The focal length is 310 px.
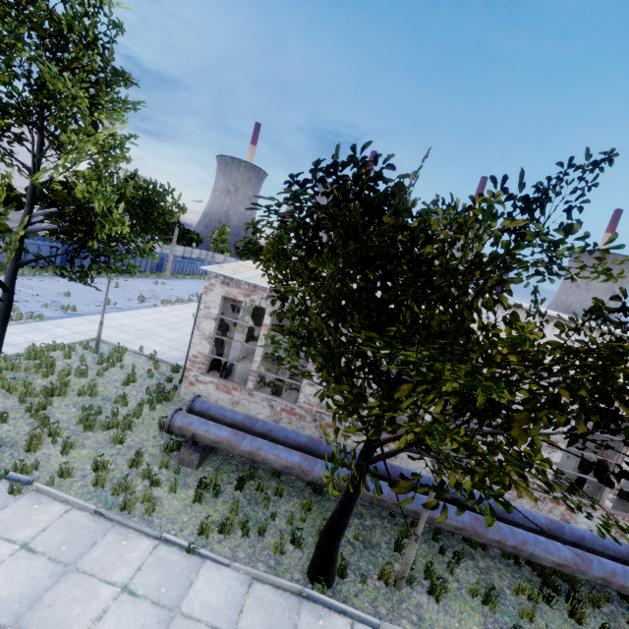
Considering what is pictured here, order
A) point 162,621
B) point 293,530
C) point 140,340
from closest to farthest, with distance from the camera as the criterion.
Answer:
point 162,621 → point 293,530 → point 140,340

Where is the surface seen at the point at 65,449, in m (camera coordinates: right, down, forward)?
(-6.15, 3.34, 7.76)

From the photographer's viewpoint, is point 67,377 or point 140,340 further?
point 140,340

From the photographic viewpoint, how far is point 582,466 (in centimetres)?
1249

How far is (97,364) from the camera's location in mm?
12727

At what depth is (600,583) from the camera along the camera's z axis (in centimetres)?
730

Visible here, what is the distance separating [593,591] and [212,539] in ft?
32.3

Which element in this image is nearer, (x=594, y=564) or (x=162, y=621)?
(x=162, y=621)

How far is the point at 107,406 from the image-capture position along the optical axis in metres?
10.2

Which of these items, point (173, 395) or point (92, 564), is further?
point (173, 395)

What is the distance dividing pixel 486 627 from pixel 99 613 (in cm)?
727

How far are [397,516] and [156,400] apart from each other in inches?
344

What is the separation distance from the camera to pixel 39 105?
268 inches

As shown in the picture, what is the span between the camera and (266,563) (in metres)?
6.49

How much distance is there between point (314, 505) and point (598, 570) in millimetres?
6721

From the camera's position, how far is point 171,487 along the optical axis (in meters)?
7.54

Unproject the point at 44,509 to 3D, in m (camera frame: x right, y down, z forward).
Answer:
(-5.41, 3.92, 6.31)

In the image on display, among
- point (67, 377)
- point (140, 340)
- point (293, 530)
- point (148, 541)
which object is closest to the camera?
point (148, 541)

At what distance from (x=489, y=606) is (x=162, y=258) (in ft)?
144

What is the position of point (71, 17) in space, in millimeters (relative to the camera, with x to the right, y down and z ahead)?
(-5496, -6717, 7105)

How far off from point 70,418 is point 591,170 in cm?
1294

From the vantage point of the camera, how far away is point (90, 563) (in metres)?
5.59

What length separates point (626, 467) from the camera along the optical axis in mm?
10070
